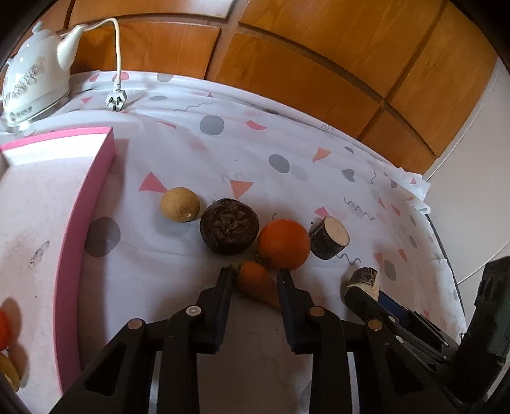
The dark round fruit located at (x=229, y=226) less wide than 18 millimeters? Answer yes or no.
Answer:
No
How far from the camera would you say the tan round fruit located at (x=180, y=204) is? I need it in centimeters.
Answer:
From where the picture was taken, the tan round fruit located at (x=180, y=204) is about 12.6 centimeters away.
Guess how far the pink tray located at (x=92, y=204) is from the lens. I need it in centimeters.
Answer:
Seen from the camera, the pink tray located at (x=92, y=204) lies at a depth of 10.5 centimeters.
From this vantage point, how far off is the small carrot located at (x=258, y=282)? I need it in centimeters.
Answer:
Along the camera's viewing axis, the small carrot located at (x=258, y=282) is 11.6 centimeters out.
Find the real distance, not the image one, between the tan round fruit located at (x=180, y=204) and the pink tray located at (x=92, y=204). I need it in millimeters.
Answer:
In the real scene, the tan round fruit located at (x=180, y=204) and the pink tray located at (x=92, y=204) are separated by 69 millimeters, point to point.
